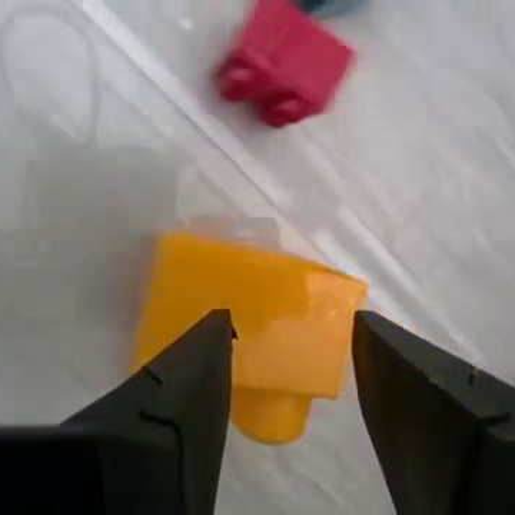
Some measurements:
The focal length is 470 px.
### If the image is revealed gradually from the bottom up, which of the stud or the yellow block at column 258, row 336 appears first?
The stud

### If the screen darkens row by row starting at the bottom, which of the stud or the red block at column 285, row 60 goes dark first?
The stud

